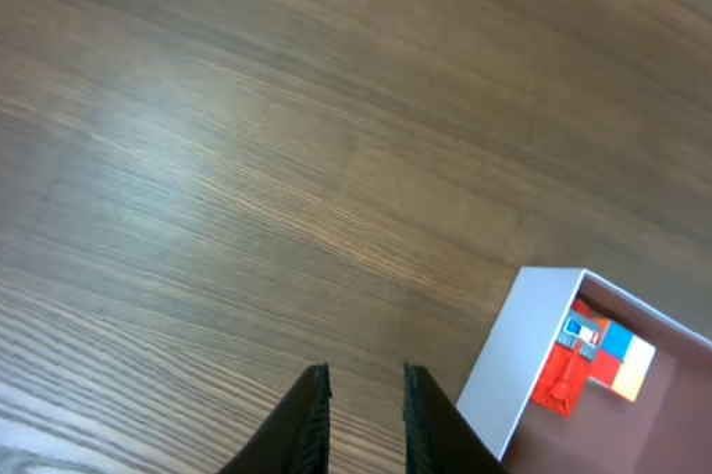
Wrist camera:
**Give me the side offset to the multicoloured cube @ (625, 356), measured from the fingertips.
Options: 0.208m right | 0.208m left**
0.208m right

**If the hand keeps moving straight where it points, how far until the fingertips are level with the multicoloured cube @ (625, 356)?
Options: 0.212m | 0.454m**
0.212m

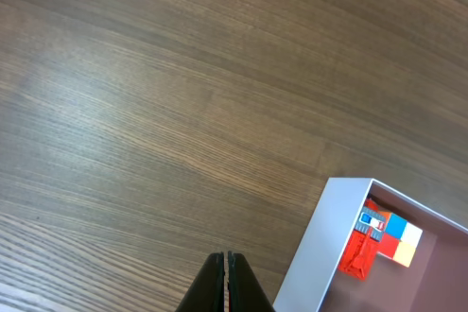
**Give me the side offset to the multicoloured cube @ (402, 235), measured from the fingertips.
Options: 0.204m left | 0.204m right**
0.204m right

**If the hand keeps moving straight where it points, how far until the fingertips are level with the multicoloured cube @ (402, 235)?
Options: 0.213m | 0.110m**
0.213m

